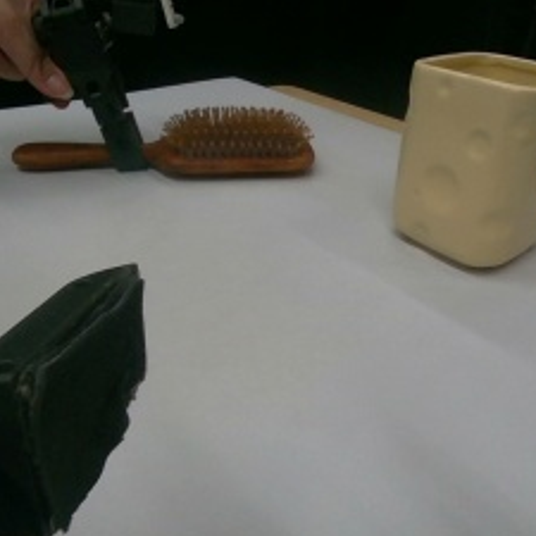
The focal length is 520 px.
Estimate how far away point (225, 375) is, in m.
0.231
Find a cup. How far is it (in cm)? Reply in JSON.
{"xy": [489, 158], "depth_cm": 27.4}
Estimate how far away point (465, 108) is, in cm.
27.3
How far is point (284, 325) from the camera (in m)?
0.263
